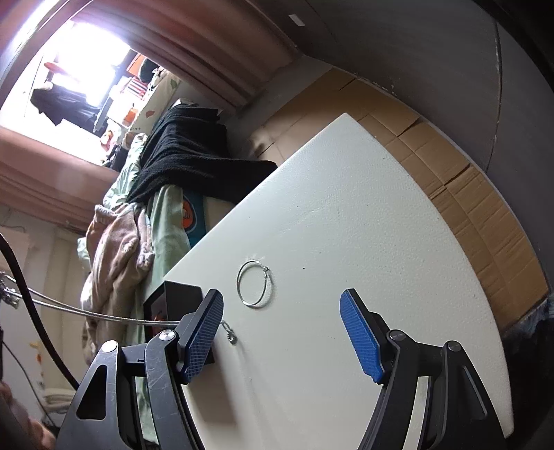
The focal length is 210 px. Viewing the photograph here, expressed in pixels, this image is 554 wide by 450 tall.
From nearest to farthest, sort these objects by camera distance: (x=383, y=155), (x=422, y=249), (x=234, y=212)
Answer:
(x=422, y=249)
(x=383, y=155)
(x=234, y=212)

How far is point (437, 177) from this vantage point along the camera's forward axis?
47.9 centimetres

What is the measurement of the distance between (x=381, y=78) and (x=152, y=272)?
1.001 metres

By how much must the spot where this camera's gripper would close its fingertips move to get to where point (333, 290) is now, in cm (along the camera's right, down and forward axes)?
(4.3, 0.6, 3.8)

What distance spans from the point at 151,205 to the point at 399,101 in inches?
37.84

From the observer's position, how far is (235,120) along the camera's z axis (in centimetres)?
134.0

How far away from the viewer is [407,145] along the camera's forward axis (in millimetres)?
559

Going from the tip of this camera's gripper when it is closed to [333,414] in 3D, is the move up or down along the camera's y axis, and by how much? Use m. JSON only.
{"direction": "down", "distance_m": 0.111}

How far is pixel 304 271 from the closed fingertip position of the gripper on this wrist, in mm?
65

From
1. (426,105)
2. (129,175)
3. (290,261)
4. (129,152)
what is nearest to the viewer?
(290,261)

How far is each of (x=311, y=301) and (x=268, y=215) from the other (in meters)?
0.108

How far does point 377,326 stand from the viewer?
0.263ft

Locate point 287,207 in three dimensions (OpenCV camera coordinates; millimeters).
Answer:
(7, -32, 223)

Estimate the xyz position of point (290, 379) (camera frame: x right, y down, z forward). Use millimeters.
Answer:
(9, 130, 166)

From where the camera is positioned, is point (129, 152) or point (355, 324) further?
point (129, 152)

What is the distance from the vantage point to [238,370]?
0.206 m

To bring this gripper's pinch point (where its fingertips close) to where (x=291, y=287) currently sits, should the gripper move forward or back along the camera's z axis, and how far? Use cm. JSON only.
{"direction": "forward", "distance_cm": 6.5}

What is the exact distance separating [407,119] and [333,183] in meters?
0.660

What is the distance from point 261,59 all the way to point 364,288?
1.488m

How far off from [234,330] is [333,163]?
21.1 centimetres

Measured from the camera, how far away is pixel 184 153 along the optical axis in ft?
2.302

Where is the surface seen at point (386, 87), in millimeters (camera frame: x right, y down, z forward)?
(421, -593, 606)

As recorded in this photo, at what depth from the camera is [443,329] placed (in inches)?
4.02

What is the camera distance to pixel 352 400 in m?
0.125

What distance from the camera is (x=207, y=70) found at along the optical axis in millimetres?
951

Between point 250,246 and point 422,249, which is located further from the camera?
point 250,246

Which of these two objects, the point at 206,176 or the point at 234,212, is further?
the point at 206,176
